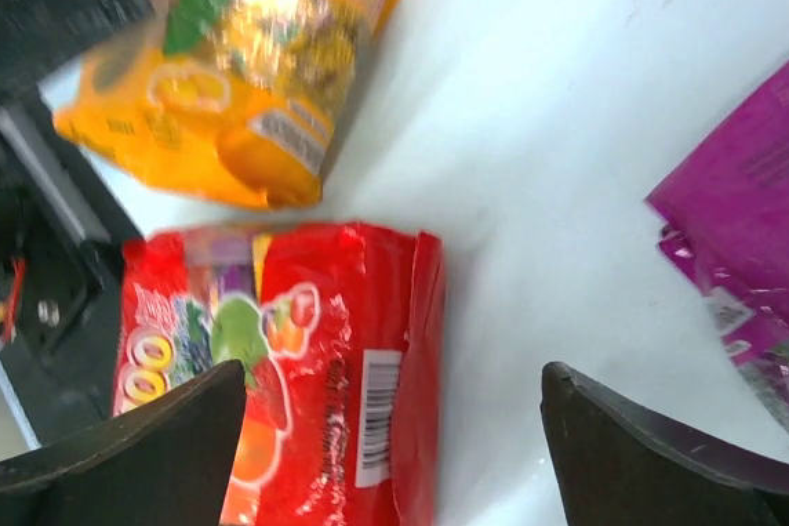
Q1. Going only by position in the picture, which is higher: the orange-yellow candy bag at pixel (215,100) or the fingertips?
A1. The orange-yellow candy bag at pixel (215,100)

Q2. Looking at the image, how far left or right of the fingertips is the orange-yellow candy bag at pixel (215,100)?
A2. Left: 0.078 meters

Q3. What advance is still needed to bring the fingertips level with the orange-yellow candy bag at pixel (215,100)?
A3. 0.140 meters

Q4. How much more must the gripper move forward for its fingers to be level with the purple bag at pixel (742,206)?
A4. 0.044 meters

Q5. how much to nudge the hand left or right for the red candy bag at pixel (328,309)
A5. Left: 0.022 meters

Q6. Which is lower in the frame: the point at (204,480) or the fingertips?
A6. The point at (204,480)

